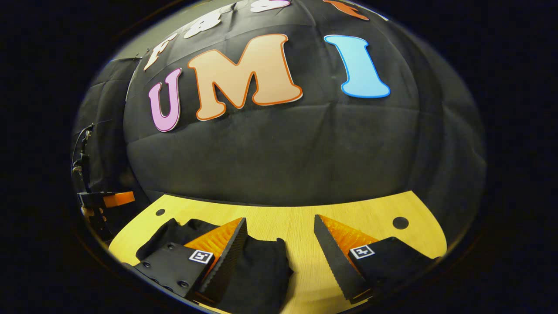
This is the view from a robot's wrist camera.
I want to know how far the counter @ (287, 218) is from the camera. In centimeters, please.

~40.2 cm

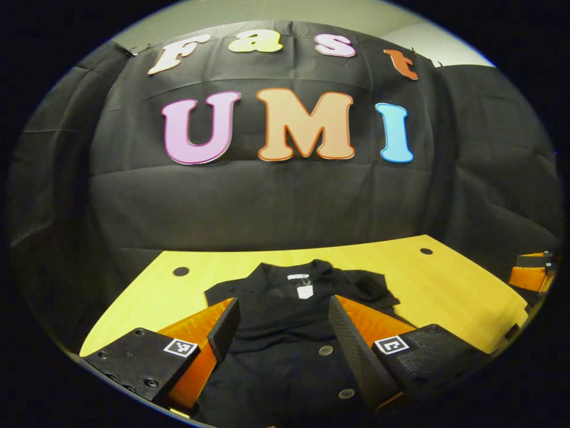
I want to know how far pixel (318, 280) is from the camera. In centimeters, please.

~41.9 cm

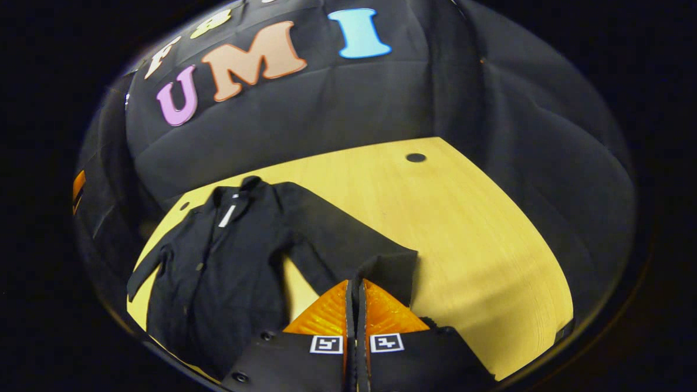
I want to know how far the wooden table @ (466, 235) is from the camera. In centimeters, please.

~26.3 cm

